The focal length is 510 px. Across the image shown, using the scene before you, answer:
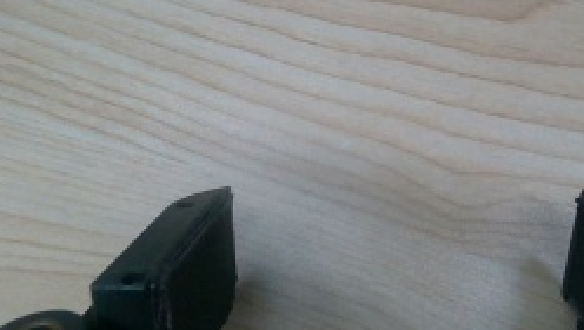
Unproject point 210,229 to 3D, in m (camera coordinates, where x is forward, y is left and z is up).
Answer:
(0.081, 0.012, -0.010)

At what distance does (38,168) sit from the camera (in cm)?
12.9

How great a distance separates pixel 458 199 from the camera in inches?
4.42

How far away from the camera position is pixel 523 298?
0.323 feet

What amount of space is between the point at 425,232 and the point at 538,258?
0.025m

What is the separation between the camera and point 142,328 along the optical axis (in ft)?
0.212

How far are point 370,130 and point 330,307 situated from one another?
0.045 m

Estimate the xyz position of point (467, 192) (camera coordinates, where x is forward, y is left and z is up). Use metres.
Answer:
(0.113, -0.040, -0.006)

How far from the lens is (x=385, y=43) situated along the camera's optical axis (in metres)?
0.140

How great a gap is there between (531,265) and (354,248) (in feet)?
0.123

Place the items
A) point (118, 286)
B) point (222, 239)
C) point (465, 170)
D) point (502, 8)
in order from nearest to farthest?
point (118, 286)
point (222, 239)
point (465, 170)
point (502, 8)

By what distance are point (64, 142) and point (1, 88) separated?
0.028 m

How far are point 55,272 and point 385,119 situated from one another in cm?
8.2

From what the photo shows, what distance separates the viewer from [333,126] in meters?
0.127

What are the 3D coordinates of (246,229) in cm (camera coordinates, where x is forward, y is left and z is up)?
(11.4, 1.0, -1.4)

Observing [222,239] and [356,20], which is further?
[356,20]

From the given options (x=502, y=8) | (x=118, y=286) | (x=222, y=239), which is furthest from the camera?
(x=502, y=8)

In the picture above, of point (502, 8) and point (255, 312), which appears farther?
point (502, 8)

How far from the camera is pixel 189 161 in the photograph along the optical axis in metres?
0.125

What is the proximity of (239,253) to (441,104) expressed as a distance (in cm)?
6.2

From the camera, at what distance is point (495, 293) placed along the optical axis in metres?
0.100

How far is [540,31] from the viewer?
0.137 metres

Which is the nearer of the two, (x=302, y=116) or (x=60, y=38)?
(x=302, y=116)
